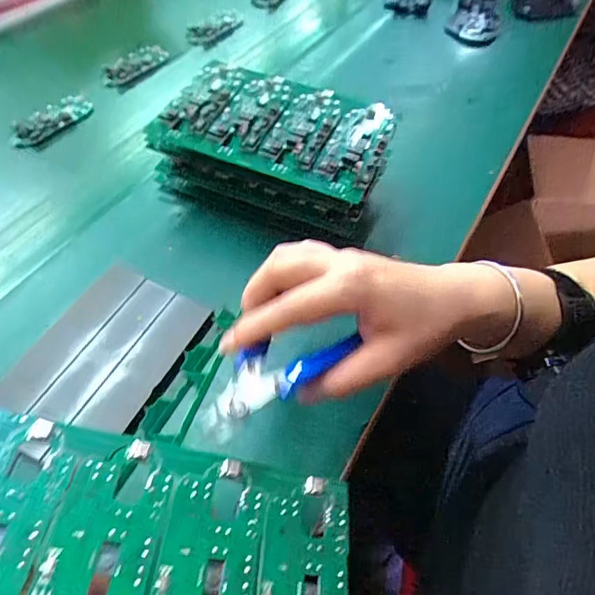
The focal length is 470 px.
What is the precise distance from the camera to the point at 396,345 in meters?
0.261

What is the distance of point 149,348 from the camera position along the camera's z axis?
0.348 meters

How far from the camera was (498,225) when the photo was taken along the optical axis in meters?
1.032

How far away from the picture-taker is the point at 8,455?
223 mm

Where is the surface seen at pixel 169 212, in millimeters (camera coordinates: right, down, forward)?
(-125, -83, 461)

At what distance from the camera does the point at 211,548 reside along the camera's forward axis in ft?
0.745

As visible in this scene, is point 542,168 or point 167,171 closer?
point 167,171

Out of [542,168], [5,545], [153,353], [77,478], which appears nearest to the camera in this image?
[5,545]

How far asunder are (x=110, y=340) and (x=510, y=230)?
3.074 feet

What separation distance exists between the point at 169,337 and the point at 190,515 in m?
0.150

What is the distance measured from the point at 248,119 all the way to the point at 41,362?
307 millimetres

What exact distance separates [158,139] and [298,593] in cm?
34.1

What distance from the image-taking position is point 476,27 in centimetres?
74.6

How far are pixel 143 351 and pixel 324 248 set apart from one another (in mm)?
155

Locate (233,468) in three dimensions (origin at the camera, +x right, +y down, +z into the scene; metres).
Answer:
(-0.034, 0.092, 0.253)

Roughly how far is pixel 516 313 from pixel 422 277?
64 mm

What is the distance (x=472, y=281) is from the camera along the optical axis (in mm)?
303

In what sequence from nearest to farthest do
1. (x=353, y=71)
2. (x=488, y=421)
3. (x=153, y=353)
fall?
(x=153, y=353)
(x=488, y=421)
(x=353, y=71)

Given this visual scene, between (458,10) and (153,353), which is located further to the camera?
(458,10)

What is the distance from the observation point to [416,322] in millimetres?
262

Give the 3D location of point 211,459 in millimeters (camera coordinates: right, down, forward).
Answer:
(-47, 89, 257)

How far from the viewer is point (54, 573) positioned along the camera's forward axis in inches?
7.86

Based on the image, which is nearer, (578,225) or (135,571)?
(135,571)
